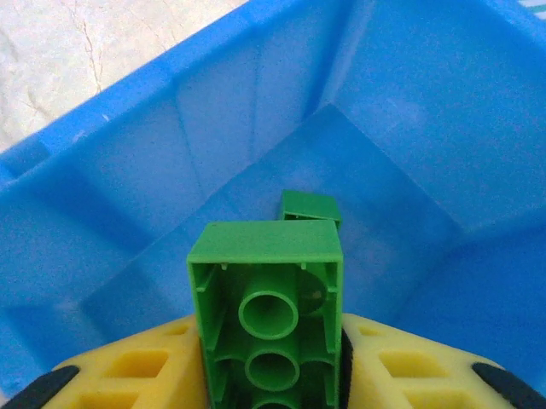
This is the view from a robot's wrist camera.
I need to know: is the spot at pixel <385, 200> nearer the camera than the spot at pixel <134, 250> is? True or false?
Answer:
false
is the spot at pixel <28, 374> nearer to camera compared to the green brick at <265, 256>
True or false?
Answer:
false
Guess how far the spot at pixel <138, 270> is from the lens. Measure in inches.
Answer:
about 7.5 inches
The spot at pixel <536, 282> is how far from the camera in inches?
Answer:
about 4.8 inches
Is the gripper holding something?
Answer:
Yes, there is an object between its fingers.
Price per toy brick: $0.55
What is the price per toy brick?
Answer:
$0.55 per brick
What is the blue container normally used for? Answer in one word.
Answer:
Storage
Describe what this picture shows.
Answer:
Yellow gripper fingers hold a green toy brick above a blue container, with another green piece lying inside it.
